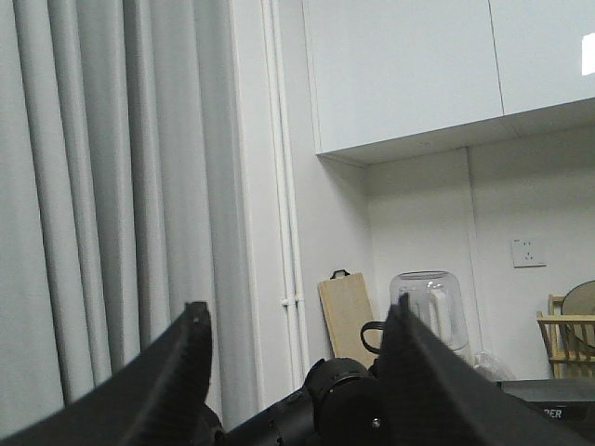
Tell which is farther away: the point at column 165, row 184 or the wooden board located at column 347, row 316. Farther: the wooden board located at column 347, row 316
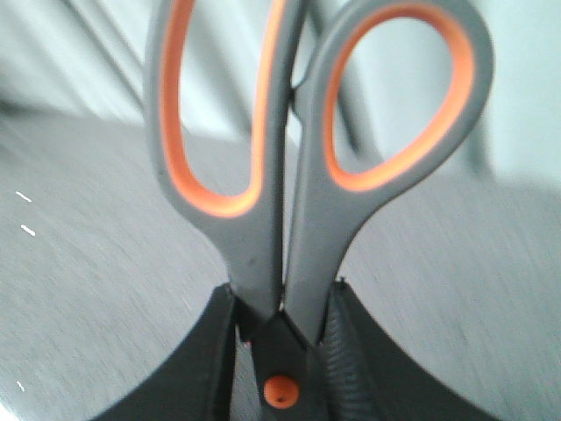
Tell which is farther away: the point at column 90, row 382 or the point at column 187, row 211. Farther: the point at column 90, row 382
